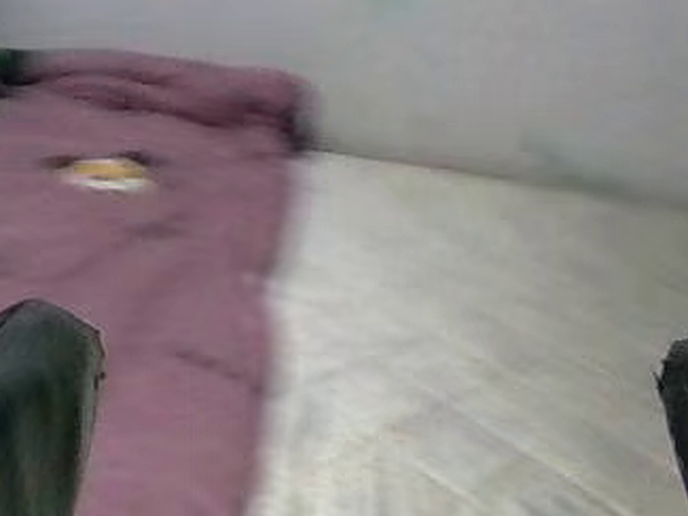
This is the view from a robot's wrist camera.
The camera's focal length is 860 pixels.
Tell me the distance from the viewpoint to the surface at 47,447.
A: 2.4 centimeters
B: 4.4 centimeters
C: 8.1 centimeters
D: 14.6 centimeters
C
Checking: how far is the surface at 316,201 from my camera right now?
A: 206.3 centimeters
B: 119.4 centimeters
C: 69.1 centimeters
B
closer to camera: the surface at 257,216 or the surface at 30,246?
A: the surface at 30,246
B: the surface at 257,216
A
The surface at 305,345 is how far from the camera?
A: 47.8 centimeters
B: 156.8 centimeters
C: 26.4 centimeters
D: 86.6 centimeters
D
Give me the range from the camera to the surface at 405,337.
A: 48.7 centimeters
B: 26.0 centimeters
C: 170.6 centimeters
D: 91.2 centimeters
D
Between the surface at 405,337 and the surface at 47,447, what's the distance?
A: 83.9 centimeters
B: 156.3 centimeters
A
